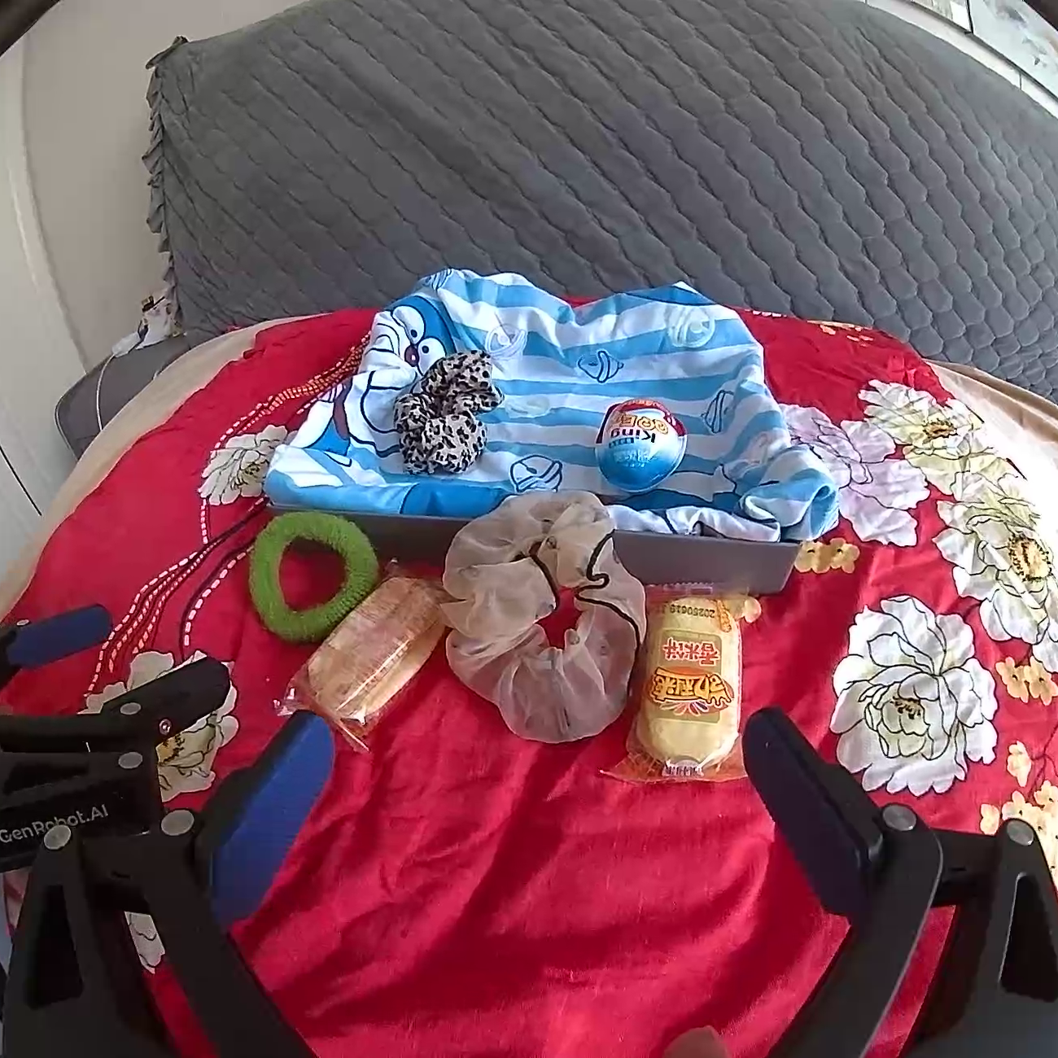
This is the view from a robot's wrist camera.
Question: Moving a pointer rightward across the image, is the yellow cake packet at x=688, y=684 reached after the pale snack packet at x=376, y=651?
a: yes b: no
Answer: a

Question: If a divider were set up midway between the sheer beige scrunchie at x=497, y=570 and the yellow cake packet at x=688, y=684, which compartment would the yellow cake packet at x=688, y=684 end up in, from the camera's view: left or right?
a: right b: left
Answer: a

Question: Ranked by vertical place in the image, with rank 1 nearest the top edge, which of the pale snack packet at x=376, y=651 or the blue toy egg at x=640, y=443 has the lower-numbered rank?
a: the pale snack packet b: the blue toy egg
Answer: b

